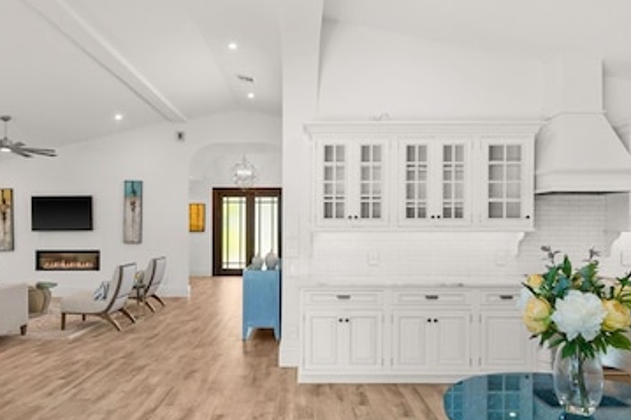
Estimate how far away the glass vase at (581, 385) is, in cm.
188.2
